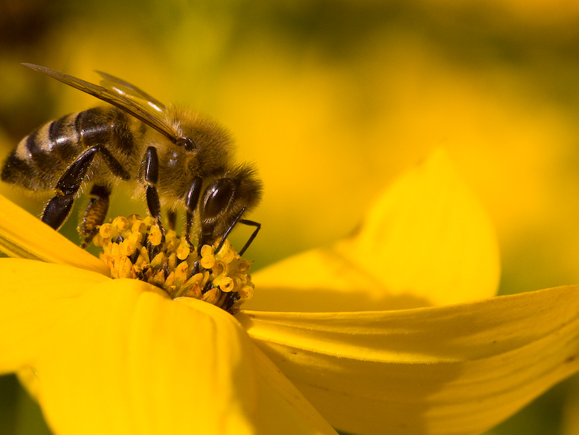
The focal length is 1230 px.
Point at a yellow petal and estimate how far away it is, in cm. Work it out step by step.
Position in the image: (395, 252)
Endpoints: (247, 306), (488, 218)
Size in pixels = √((488 - 247)² + (306 - 218)²) = 257 px
Physical size ≈ 1.4 cm
Distance = focal length · physical size / size in pixels = 1230 · 1.4 / 257 = 6.7 cm
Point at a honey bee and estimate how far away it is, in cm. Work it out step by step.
Position in the image: (136, 161)
Endpoints: (22, 140), (260, 190)
Size in pixels = √((260 - 22)² + (190 - 140)²) = 243 px
Physical size ≈ 1.3 cm
Distance = focal length · physical size / size in pixels = 1230 · 1.3 / 243 = 6.6 cm
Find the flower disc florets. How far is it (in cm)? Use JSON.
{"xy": [174, 263], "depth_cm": 5.8}
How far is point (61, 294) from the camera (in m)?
0.05
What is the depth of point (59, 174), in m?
0.07
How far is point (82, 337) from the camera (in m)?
0.05
